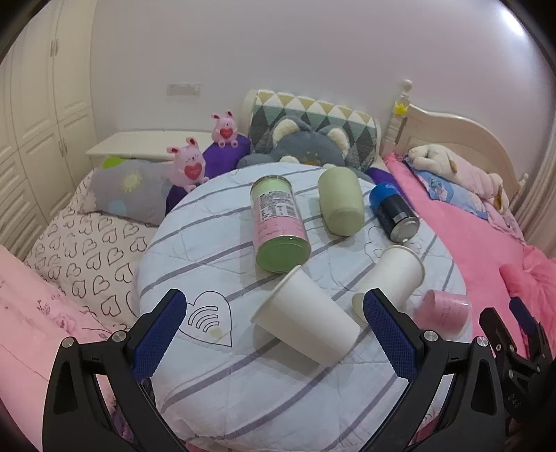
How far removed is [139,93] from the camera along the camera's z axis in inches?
40.21

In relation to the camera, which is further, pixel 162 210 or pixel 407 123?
pixel 407 123

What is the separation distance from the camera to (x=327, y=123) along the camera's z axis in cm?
93.8

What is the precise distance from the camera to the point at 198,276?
0.773 feet

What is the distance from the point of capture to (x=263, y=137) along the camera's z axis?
0.963m

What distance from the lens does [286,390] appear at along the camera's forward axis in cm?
15.7

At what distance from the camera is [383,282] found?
0.208 metres

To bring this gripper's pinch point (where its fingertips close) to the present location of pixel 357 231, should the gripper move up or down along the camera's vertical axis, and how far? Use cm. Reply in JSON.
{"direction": "up", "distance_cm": 3.1}

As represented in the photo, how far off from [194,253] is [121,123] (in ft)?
5.290

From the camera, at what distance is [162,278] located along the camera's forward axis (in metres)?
0.224

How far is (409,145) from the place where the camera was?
41.57 inches

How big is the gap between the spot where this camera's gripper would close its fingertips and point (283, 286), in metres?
0.042

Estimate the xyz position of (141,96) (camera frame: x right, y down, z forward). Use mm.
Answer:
(-886, -895, 1038)

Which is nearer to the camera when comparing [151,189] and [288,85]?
[151,189]

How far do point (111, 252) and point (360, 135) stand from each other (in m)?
1.265

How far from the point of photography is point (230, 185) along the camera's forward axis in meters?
0.383

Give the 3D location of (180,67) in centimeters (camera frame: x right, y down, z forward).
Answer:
(-55.6, -96.2, 92.3)

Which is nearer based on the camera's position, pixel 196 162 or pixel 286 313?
pixel 286 313

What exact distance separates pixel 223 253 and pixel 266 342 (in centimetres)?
12.5

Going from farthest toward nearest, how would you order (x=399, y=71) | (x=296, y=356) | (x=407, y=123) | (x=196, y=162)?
(x=407, y=123)
(x=399, y=71)
(x=196, y=162)
(x=296, y=356)

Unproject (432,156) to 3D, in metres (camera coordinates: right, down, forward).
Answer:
(0.906, -0.410, 0.925)

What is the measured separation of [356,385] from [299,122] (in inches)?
38.15

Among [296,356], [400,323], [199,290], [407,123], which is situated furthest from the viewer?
[407,123]

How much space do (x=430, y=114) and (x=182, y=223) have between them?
54.25 inches

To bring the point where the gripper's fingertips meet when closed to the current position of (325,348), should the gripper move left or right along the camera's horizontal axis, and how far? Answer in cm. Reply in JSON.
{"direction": "right", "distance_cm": 4.4}

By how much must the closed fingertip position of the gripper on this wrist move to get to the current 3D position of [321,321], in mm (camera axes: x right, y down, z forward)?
(40, 42, 32)

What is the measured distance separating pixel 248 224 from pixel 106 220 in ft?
2.954
